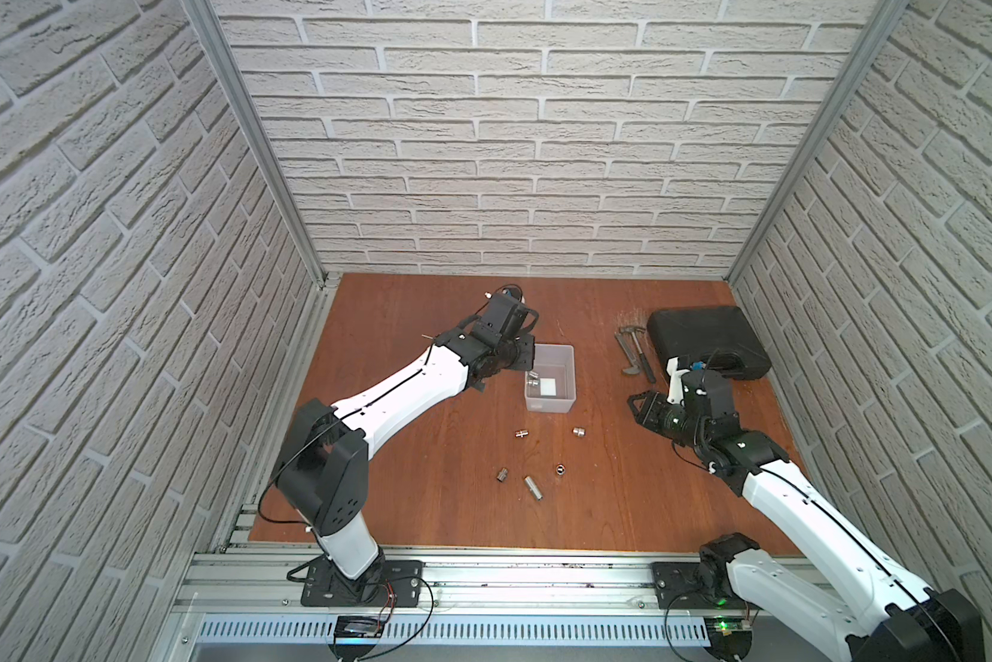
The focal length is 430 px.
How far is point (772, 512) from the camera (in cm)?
53.1
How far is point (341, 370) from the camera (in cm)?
103.5
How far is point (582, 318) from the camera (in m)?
1.149
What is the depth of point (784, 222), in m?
1.048
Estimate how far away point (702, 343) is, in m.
1.015
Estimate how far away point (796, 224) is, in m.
1.013
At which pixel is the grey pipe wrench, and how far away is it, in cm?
(632, 369), 103.9 cm
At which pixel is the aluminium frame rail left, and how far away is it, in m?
(326, 289), 1.232 m
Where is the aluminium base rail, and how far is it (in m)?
(558, 600), 0.748 m
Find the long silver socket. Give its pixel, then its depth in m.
(530, 483), 0.860 m
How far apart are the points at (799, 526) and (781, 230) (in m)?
0.803
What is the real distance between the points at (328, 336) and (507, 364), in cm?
59.3
